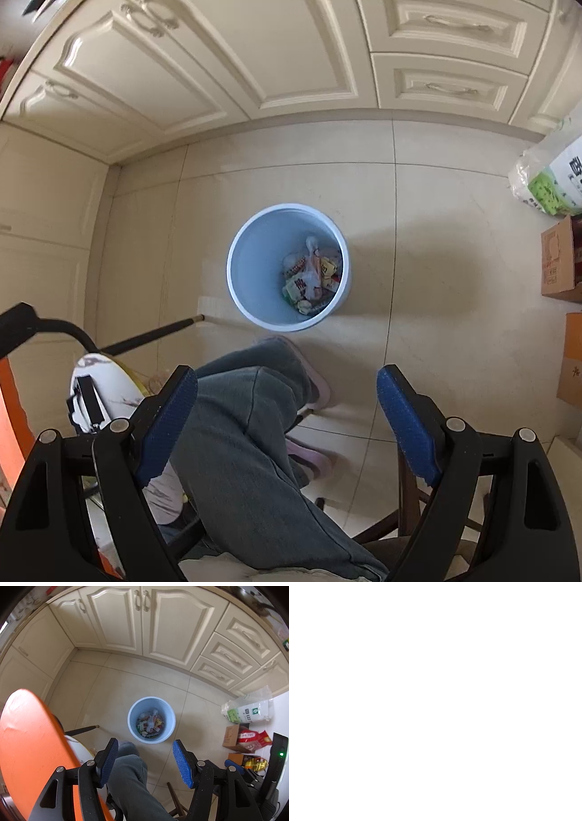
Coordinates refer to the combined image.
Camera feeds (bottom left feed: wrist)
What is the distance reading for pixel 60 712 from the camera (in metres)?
0.84

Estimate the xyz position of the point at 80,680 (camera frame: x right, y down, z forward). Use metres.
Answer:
(-0.581, -0.263, 0.880)

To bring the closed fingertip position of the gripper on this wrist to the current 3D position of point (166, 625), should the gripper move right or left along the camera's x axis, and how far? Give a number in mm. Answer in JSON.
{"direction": "right", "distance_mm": 110}

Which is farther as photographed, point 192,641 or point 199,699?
point 199,699

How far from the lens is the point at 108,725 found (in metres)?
0.81

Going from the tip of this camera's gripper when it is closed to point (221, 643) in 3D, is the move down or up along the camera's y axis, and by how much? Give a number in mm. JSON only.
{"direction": "up", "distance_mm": 352}

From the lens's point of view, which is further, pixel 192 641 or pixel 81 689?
pixel 81 689

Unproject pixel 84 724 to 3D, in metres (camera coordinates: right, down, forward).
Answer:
(-0.481, 0.113, 0.813)

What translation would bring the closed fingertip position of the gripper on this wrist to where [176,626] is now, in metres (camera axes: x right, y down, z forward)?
(0.161, -0.452, 0.311)

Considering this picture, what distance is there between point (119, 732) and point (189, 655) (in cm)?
68.8

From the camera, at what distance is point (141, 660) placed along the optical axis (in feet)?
2.93

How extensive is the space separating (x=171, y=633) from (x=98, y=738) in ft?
2.78

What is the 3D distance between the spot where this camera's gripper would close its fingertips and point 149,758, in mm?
714

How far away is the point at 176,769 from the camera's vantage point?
746mm

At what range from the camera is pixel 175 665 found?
0.75 meters

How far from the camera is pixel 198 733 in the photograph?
0.81 m

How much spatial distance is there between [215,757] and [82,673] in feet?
4.51

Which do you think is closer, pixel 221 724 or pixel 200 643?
pixel 200 643

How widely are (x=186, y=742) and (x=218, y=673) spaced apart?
540 mm

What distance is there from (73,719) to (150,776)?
0.77 metres

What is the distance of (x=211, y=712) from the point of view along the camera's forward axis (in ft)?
2.76

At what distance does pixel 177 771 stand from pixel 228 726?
594 millimetres

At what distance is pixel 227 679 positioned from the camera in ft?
1.78

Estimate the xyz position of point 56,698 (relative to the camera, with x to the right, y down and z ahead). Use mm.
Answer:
(-855, -120, 858)

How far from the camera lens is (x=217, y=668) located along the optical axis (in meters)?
0.53
